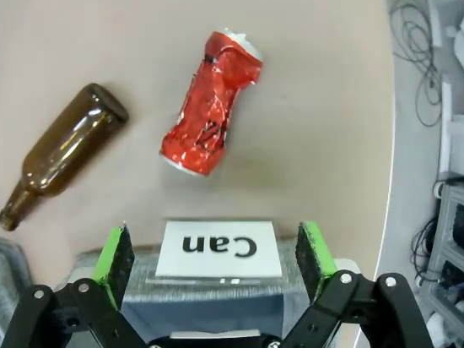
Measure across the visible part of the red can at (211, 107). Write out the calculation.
Real span ≈ 12.9 cm
Opposite edges: (184, 169), (244, 33)
Span in the image = √((244 − 184)² + (169 − 33)²) = 149 px
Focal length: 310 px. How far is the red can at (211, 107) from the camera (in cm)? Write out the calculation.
Depth = focal length × real span ÷ span in the image = 310 × 12.9 ÷ 149 = 26.8 cm
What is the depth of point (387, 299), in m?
0.079
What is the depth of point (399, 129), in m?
1.128
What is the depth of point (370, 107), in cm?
29.9
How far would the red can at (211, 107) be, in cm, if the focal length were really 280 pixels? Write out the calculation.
Depth = focal length × real span ÷ span in the image = 280 × 12.9 ÷ 149 = 24.2 cm
